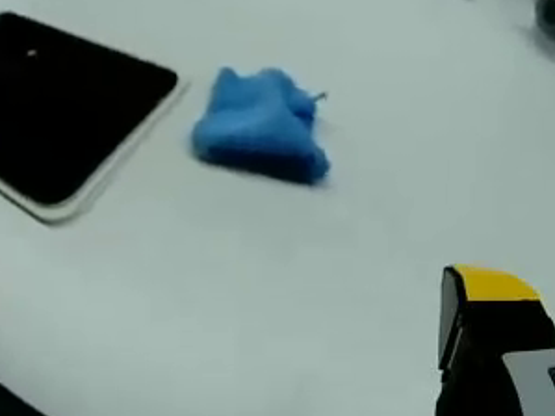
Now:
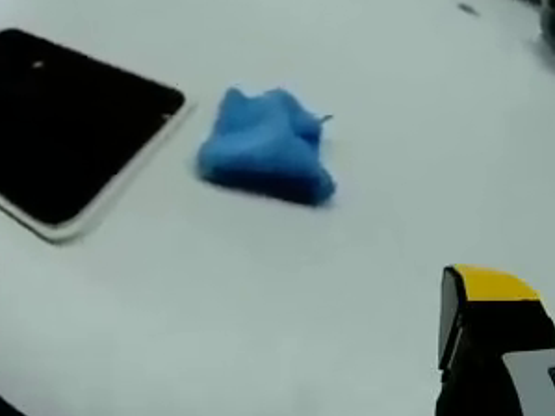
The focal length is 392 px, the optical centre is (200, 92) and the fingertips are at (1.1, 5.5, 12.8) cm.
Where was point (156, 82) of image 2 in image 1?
[151, 63]
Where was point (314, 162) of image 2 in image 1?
[309, 141]
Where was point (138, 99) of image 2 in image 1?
[131, 80]
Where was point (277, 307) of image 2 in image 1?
[273, 289]
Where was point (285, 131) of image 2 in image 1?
[280, 110]
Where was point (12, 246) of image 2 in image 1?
[7, 227]
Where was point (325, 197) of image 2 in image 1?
[320, 176]
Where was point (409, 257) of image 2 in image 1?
[405, 240]
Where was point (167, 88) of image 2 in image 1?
[162, 68]
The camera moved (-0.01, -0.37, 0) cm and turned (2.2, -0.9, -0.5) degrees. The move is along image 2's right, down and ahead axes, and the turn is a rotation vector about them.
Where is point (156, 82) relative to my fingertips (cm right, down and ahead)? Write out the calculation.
Match in image 1: (151, 63)
Lens distortion: small
Without the rotation = (151, 63) rotated by (-2.2, 0.9, 0.5) degrees = (158, 78)
Shift in y = 78 − 82 = -4 px, too small to triangulate
Depth by eye ≈ 32.4 cm
Right of the camera = (x − centre x) × depth / focal length = (156 − 200) × 32.4 / 392 = -3.6 cm
Down from the camera = (y − centre y) × depth / focal length = (82 − 92) × 32.4 / 392 = -0.8 cm
Offset = (right, down, depth) − fingertips = (-3.6, -0.8, 32.4) − (1.1, 5.5, 12.8) = (-4.7, -6.3, 19.6) cm
Between the fingers? no
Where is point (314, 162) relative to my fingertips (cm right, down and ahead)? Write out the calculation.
Match in image 1: (309, 141)
Lens distortion: small
Without the rotation = (309, 141) rotated by (-2.2, 0.9, 0.5) degrees = (316, 158)
Shift in y = 158 − 162 = -4 px, too small to triangulate
Depth by eye ≈ 23.2 cm
Right of the camera ≈ 7.0 cm
Down from the camera ≈ 4.3 cm
Offset = (right, down, depth) − fingertips = (7.0, 4.3, 23.2) − (1.1, 5.5, 12.8) = (5.9, -1.2, 10.4) cm
Between the fingers? no
